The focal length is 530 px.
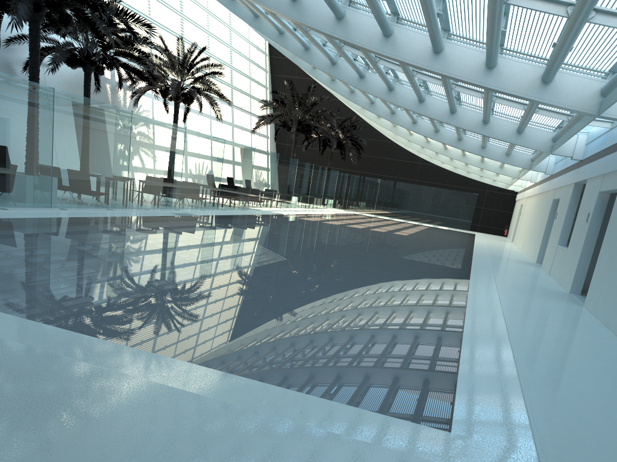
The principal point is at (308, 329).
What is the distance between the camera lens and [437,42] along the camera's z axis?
28.5 ft

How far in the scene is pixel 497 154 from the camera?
20257 millimetres

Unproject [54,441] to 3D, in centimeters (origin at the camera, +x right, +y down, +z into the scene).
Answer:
(-130, 58, 268)

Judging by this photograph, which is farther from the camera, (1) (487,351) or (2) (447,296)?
(2) (447,296)

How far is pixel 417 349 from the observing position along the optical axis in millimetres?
5575

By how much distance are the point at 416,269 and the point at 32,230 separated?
7.94 metres

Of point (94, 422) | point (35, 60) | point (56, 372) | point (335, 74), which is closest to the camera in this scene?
point (94, 422)

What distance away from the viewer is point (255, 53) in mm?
37995

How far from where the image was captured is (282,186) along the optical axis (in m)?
26.3

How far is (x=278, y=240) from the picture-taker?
44.2 ft

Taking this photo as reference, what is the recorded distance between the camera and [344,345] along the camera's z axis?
5.30 meters

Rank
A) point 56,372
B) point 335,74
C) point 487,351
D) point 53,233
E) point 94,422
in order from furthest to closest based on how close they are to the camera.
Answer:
point 335,74 → point 53,233 → point 487,351 → point 56,372 → point 94,422

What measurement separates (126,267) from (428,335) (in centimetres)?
421

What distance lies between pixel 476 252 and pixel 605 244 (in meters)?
10.4

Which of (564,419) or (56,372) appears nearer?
(56,372)

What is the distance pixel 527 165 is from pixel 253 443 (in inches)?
800

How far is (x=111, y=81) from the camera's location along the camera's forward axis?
23086 mm

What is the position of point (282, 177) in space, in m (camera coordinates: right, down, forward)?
(-1.30, -7.50, 25.99)

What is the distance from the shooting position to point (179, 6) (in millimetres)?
28331

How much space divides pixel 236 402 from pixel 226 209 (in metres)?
18.5

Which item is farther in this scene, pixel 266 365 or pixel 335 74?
pixel 335 74

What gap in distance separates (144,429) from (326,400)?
1389 mm

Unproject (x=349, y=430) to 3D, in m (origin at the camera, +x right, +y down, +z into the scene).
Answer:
(0.27, 0.66, 3.39)
